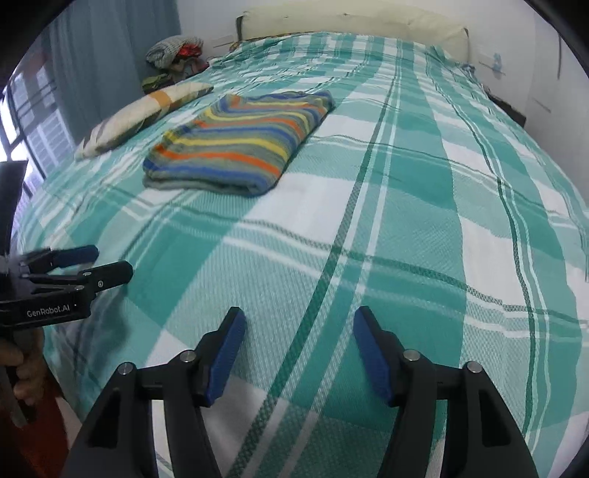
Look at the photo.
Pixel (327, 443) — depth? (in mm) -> 78 mm
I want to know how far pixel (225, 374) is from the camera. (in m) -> 0.076 m
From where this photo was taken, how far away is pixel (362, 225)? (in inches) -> 6.0 in
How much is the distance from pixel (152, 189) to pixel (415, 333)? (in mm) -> 279 mm
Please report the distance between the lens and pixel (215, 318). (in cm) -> 12.1 cm
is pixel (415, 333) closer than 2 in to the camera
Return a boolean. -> False
